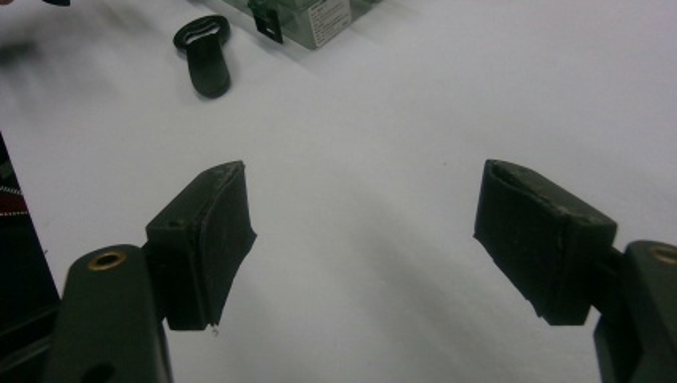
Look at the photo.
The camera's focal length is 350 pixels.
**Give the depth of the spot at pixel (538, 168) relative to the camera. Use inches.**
6.5

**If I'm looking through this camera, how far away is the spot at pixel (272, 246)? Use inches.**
6.7

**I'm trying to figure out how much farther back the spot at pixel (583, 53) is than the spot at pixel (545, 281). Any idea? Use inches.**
4.9

